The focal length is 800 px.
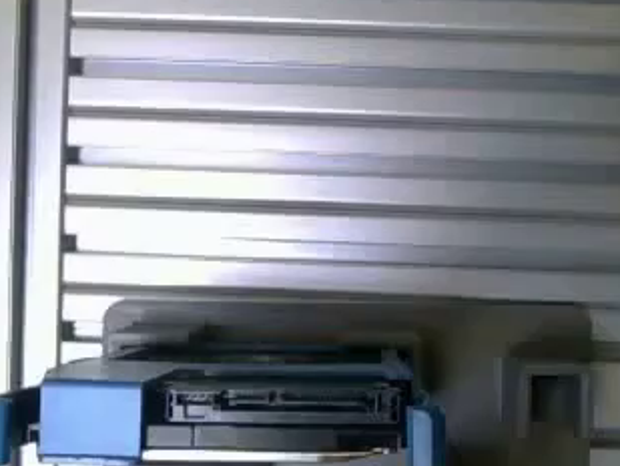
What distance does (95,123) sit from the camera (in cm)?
37.2

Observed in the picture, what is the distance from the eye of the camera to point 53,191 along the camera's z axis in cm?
37.2

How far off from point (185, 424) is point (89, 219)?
18.6 centimetres

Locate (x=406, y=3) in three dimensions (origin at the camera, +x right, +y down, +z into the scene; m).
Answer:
(0.044, -0.104, 0.364)

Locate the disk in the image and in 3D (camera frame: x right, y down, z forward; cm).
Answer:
(239, 408), at (-1.8, 4.6, 20.6)

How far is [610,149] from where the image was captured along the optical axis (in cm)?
35.4

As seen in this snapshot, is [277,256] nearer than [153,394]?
No

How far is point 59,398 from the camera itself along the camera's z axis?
20.4cm

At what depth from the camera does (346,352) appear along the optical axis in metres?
0.325

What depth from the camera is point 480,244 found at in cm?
35.6

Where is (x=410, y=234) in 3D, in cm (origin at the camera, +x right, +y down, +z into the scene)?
(4.6, 0.1, 35.9)

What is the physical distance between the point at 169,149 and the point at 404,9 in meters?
0.125

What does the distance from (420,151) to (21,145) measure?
0.604 ft

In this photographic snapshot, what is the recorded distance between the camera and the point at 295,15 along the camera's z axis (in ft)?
1.207

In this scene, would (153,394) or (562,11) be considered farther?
(562,11)

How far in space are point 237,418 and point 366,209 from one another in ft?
0.571

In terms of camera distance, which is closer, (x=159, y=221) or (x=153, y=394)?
(x=153, y=394)

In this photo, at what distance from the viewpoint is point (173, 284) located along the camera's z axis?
1.199 ft
